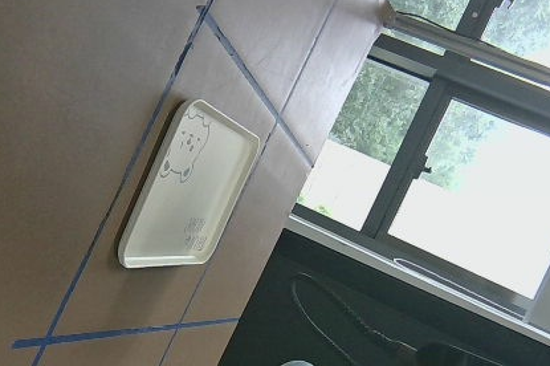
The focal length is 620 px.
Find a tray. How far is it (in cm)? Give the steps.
Location: (206, 158)
Edge pixels: (157, 266), (224, 116)
Size in pixels = √((224 - 157)² + (266 - 116)²) = 164 px
Actual size ≈ 22.4 cm
Distance from the camera = focal length · actual size / size in pixels = 620 · 22.4 / 164 = 84.7 cm
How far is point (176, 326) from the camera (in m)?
1.053
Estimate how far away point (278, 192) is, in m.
1.276
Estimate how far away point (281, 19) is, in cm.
87.7
